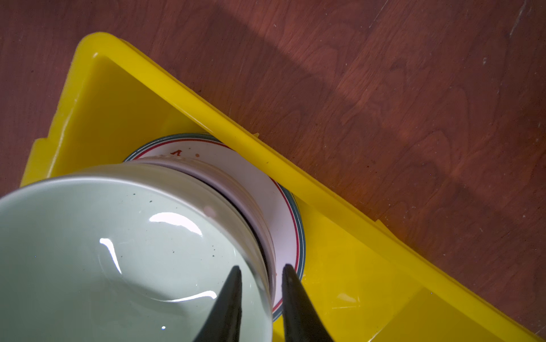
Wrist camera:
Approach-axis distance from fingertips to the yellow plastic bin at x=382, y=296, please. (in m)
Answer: Looks like 0.072 m.
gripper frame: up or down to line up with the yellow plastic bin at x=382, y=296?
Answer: The gripper should go down.
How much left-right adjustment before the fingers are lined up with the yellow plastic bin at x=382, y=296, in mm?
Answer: 142 mm right, more or less.
